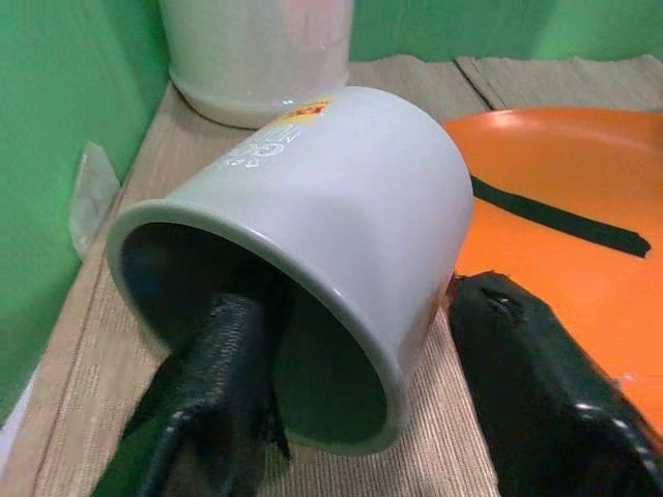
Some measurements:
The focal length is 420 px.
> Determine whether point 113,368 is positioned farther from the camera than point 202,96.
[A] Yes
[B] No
B
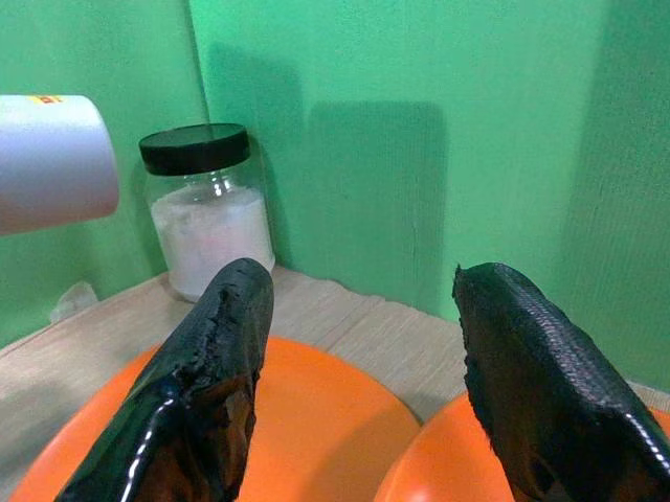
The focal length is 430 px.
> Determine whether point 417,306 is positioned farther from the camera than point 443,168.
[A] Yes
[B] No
A
